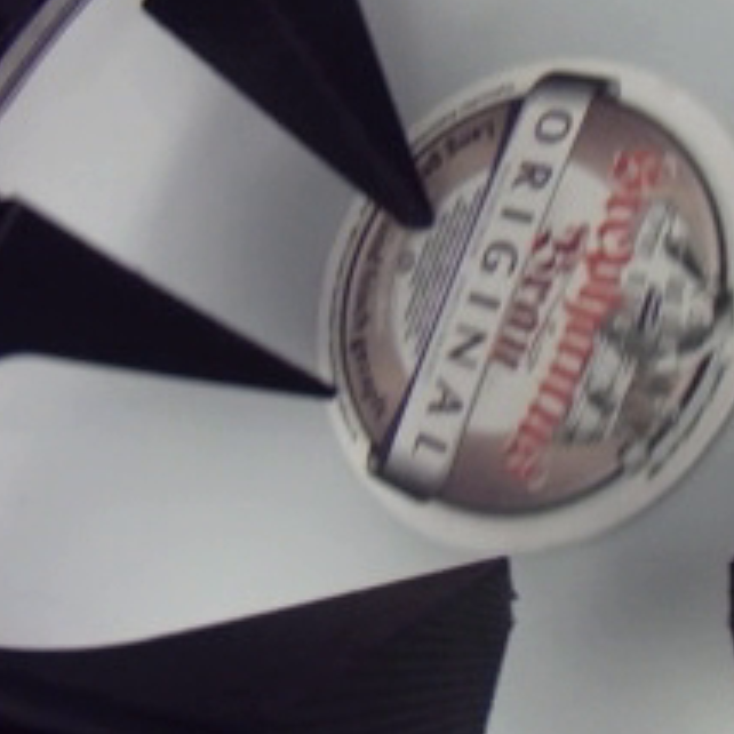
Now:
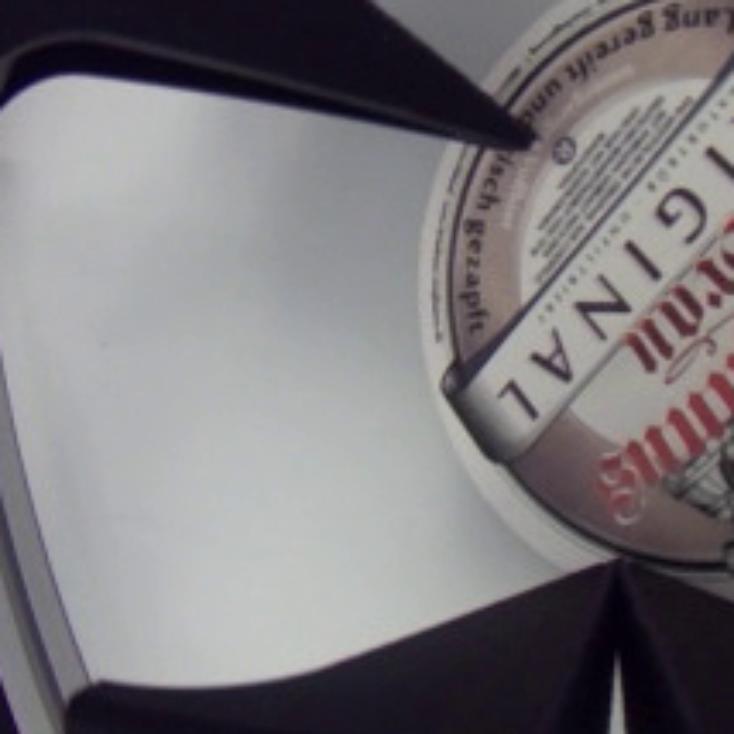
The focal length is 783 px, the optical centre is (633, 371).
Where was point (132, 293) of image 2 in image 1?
[63, 479]
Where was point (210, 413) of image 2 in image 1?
[124, 615]
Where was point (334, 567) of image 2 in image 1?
out of view
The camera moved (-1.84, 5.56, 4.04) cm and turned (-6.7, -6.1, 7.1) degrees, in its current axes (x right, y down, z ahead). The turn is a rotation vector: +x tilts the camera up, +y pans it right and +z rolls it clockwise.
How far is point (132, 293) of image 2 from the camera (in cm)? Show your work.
In image 1: (63, 479)
Lens distortion: too large to triangulate
Estimated depth ~ 19.4 cm
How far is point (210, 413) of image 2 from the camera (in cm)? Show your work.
In image 1: (124, 615)
Lens distortion: too large to triangulate
Estimated depth ~ 17.0 cm
